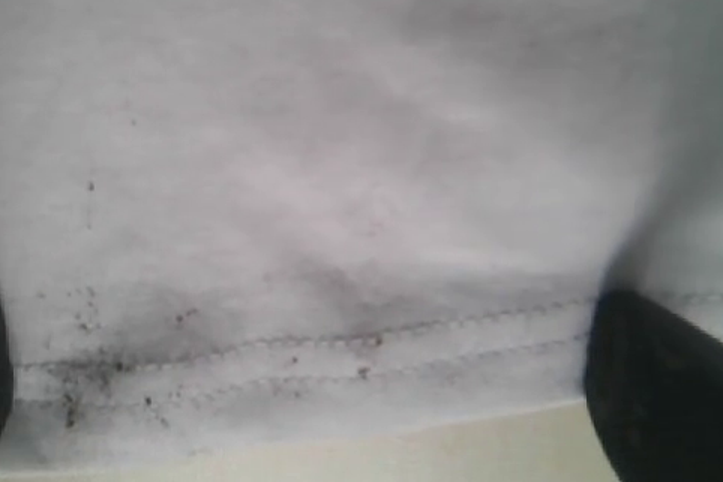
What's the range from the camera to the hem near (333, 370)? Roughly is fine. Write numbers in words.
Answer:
One hundred twenty-four millimetres
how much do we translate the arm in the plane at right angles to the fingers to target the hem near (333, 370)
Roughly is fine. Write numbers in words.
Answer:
Five millimetres right, six millimetres down
